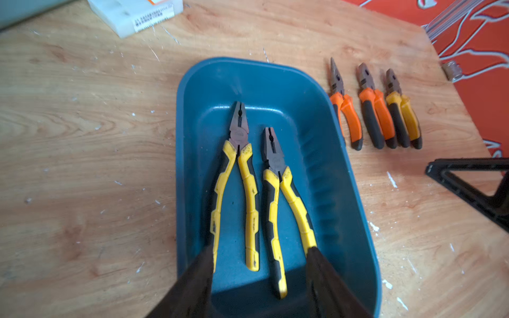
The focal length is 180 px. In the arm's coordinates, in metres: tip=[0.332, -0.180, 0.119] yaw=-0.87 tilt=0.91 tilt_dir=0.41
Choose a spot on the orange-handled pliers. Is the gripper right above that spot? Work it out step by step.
Orange-handled pliers: at (340, 100)
Where the gripper would land: (224, 244)
Error right in the picture: about 0.168 m
Error up in the picture: about 0.193 m
Picture right, in the arm's axes = (cos(yaw), sin(yaw)) = (cos(-0.87), sin(-0.87)) = (0.645, -0.764)
Picture up, in the arm's axes = (-sin(yaw), cos(yaw)) = (0.764, 0.645)
Move = error right * picture right + error up * picture up = 0.168 * (0.645, -0.764) + 0.193 * (0.764, 0.645) = (0.256, -0.004) m
Target = tip + move = (0.332, -0.180) + (0.256, -0.004) = (0.588, -0.184) m
Distance to move = sqrt(0.256^2 + (-0.004)^2) = 0.256 m
Lined up (within 0.02 m)? 0.256 >= 0.02, so no
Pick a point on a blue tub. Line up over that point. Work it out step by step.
Blue tub: at (287, 102)
Where the gripper would land: (224, 244)
Error right in the picture: about 0.070 m
Error up in the picture: about 0.163 m
Picture right, in the arm's axes = (cos(yaw), sin(yaw)) = (cos(-0.87), sin(-0.87)) = (0.645, -0.764)
Picture up, in the arm's axes = (-sin(yaw), cos(yaw)) = (0.764, 0.645)
Move = error right * picture right + error up * picture up = 0.070 * (0.645, -0.764) + 0.163 * (0.764, 0.645) = (0.170, 0.052) m
Target = tip + move = (0.332, -0.180) + (0.170, 0.052) = (0.502, -0.128) m
Distance to move = sqrt(0.170^2 + 0.052^2) = 0.178 m
Lined up to begin with (within 0.02 m)? 0.178 >= 0.02, so no
